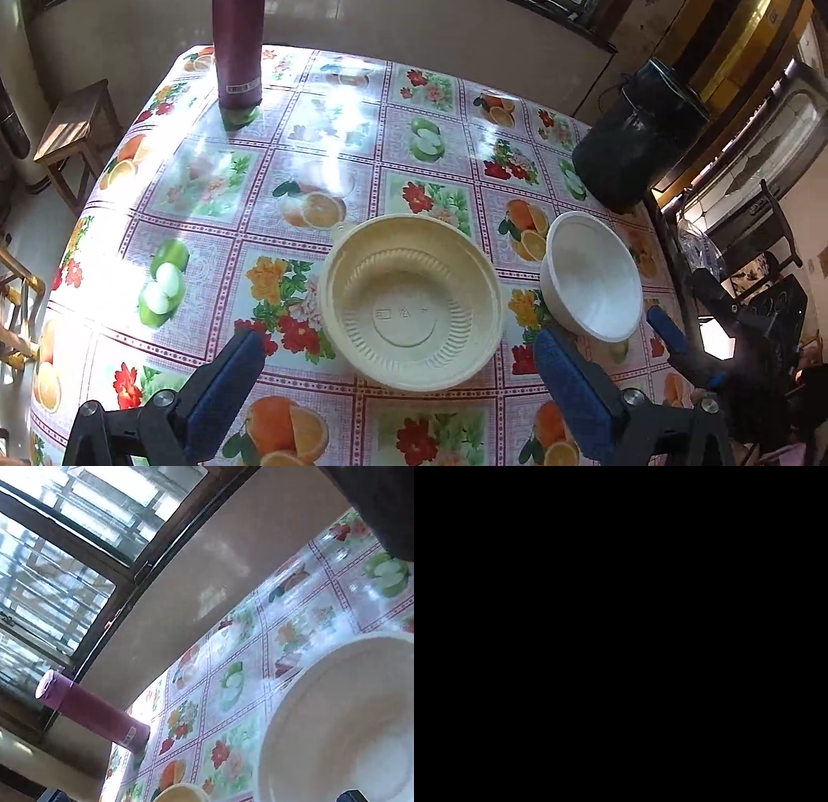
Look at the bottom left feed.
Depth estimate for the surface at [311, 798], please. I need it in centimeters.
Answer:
The camera is 19.3 cm from the surface at [311, 798].
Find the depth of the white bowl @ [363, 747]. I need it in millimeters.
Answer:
Depth: 204 mm.
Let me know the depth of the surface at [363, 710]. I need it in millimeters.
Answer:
Approximately 212 mm.
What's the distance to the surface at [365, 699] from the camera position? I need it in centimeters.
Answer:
20.9 cm from the camera.
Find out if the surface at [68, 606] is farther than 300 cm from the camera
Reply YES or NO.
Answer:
NO.
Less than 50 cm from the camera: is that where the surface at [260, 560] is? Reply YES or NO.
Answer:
NO.
